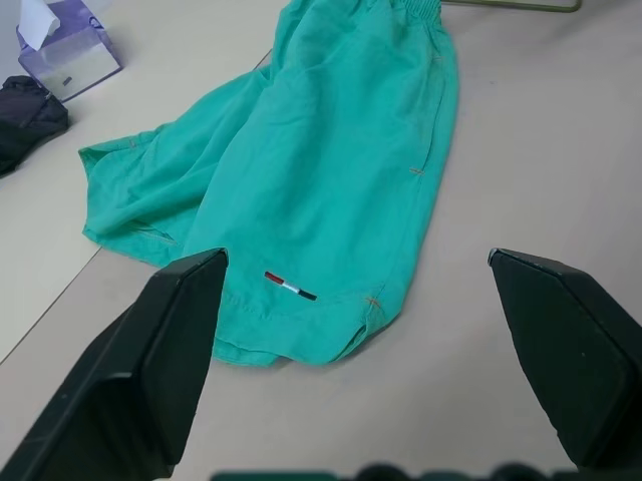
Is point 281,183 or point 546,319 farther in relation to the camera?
point 281,183

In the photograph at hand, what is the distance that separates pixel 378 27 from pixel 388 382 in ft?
0.909

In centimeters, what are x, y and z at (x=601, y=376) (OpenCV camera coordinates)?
(4.6, 2.2, 6.3)

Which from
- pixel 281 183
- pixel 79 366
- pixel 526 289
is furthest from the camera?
pixel 281 183

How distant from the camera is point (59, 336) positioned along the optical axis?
0.903 ft

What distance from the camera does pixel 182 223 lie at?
29.6 cm

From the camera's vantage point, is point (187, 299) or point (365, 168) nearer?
point (187, 299)

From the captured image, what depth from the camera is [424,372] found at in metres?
0.197

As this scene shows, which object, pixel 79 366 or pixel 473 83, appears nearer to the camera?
pixel 79 366

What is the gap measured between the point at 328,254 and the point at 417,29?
22.4 cm

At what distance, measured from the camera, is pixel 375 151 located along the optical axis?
11.00 inches

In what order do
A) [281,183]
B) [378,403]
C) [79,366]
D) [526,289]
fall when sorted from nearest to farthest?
[79,366], [526,289], [378,403], [281,183]

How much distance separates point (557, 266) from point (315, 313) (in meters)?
0.161

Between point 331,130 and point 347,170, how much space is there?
3.9 centimetres

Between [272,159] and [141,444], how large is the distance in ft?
0.769

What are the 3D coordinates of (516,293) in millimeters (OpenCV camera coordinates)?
(45, 12, 89)

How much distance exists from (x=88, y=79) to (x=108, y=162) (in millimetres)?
193

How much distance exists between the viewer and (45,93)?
1.377 ft

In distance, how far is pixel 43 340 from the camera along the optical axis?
27.8 centimetres

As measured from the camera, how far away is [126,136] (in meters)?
0.370

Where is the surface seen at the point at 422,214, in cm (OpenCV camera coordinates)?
(6.4, -1.7, 24.2)

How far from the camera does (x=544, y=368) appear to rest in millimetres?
81

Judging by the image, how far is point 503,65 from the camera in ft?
1.014
